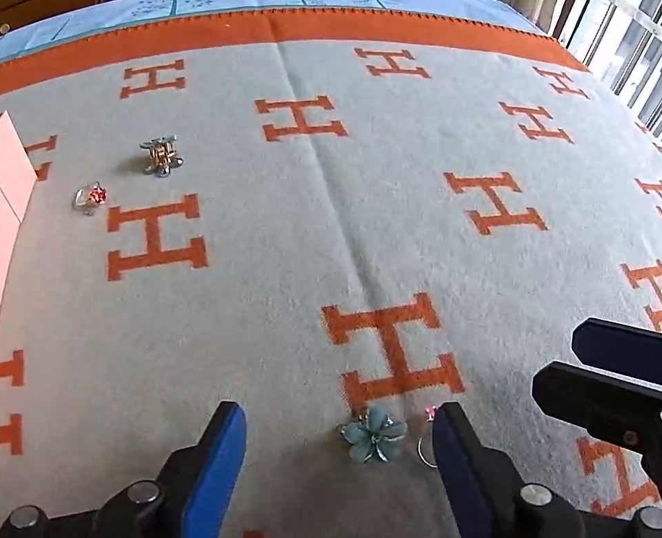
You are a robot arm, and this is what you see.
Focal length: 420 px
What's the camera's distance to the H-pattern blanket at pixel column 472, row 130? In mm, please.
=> Looks like 249 millimetres.
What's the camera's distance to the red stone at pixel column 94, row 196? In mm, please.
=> Looks like 181 millimetres.
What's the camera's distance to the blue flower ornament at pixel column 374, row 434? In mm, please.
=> Looks like 138 millimetres.
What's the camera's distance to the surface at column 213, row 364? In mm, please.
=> Looks like 147 millimetres.
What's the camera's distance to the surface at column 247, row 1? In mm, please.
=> Looks like 353 millimetres.
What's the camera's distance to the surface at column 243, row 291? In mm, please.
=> Looks like 166 millimetres.
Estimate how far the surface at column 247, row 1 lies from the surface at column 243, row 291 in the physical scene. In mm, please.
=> My estimate is 338 millimetres.
